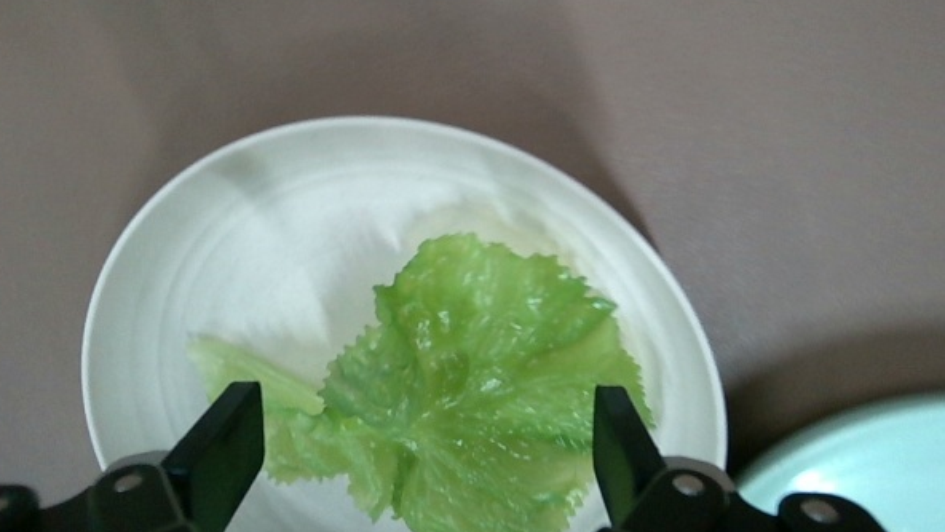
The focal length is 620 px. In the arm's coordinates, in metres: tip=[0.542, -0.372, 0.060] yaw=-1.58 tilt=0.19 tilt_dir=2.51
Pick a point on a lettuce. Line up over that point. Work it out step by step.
Lettuce: pixel (470, 400)
Going straight down, the gripper lands at: (451, 341)
Gap right in the image ~ 0.005 m
Gap up in the image ~ -0.024 m
Image right, in the arm's axes = (cos(yaw), sin(yaw)) = (cos(-1.58), sin(-1.58)) = (-0.009, -1.000)
Image up, in the arm's axes = (-sin(yaw), cos(yaw)) = (1.000, -0.009)
Move = gap right * image right + gap up * image up = 0.005 * (-0.009, -1.000) + (-0.024) * (1.000, -0.009) = (-0.024, -0.005) m
Target = tip + move = (0.542, -0.372) + (-0.024, -0.005) = (0.518, -0.377) m
Distance to move = sqrt((-0.024)**2 + (-0.005)**2) = 0.025 m
Lined up to begin with (within 0.02 m)? 0.025 >= 0.02, so no
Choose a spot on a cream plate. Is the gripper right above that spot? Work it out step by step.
Cream plate: pixel (272, 234)
Going straight down, the gripper lands at: (451, 341)
Gap right in the image ~ -0.065 m
Gap up in the image ~ 0.033 m
Image right, in the arm's axes = (cos(yaw), sin(yaw)) = (cos(-1.58), sin(-1.58)) = (-0.009, -1.000)
Image up, in the arm's axes = (-sin(yaw), cos(yaw)) = (1.000, -0.009)
Move = gap right * image right + gap up * image up = -0.065 * (-0.009, -1.000) + 0.033 * (1.000, -0.009) = (0.034, 0.065) m
Target = tip + move = (0.542, -0.372) + (0.034, 0.065) = (0.576, -0.307) m
Distance to move = sqrt(0.034**2 + 0.065**2) = 0.073 m
Lined up (within 0.02 m)? 0.073 >= 0.02, so no
